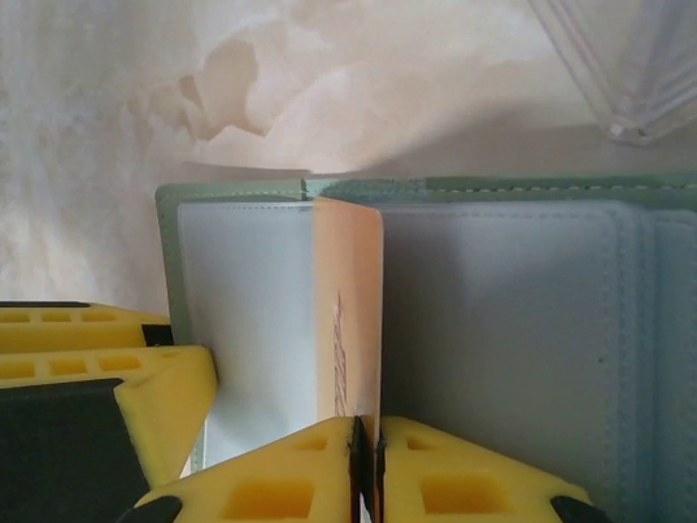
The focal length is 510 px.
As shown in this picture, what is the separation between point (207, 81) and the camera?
152mm

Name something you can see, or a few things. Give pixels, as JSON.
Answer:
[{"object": "clear plastic box", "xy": [678, 24]}]

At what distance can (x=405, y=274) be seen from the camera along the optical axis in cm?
9.5

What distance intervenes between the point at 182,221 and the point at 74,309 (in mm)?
47

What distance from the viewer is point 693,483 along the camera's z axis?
6.6 cm

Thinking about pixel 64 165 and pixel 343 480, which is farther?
pixel 64 165

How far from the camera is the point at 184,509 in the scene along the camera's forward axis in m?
0.06

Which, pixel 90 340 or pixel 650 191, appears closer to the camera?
pixel 650 191

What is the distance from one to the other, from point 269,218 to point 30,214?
0.697ft

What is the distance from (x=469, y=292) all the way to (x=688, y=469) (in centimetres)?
3.8

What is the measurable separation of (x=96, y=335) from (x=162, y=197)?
4.7cm

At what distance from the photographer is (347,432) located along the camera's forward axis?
83 mm

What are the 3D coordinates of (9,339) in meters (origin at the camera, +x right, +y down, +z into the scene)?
(-0.094, 0.022, 0.144)

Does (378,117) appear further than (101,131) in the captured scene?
No

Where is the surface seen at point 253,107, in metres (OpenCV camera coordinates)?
(-0.026, -0.042, 0.139)

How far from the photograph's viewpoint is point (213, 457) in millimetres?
170

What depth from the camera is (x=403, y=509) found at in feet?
0.20

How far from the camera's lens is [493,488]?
6.9 centimetres
